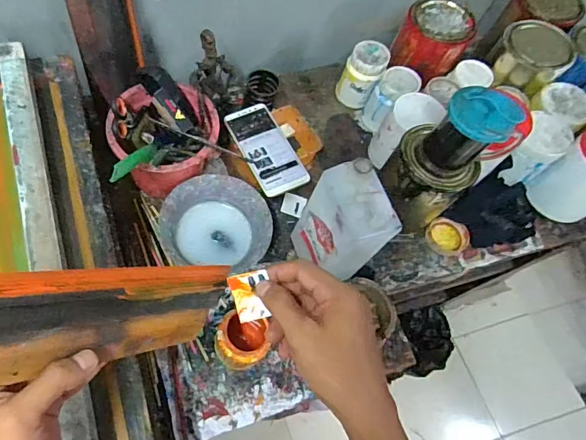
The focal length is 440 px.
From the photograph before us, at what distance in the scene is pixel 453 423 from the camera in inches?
57.79

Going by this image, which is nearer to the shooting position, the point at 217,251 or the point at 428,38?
the point at 217,251

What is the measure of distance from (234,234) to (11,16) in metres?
0.462

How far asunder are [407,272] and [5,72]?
624mm

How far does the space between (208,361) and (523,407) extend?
47.48 inches

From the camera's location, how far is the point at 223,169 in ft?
2.374

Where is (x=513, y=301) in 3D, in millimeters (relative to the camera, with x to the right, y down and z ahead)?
(704, 275, 1621)

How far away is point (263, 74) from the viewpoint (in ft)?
2.399

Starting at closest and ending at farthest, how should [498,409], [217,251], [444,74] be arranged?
1. [217,251]
2. [444,74]
3. [498,409]

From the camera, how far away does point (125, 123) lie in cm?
57.1

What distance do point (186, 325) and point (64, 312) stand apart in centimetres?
14.0

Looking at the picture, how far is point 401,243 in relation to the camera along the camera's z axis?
0.726 m

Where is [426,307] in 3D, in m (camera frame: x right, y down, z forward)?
(0.379, 0.264, 1.408)

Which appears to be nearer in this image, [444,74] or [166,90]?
[166,90]

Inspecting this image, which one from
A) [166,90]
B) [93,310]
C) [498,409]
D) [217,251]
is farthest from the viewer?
[498,409]

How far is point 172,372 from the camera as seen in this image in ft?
1.851

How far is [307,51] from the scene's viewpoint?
96.4 cm

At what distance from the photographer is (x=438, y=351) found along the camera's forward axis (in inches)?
53.09

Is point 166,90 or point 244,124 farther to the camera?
point 244,124

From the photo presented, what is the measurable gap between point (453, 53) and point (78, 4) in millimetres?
587

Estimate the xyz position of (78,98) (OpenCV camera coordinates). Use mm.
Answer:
(-286, -161, 542)

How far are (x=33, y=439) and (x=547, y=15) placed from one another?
3.038 ft

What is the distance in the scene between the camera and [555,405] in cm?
146.2
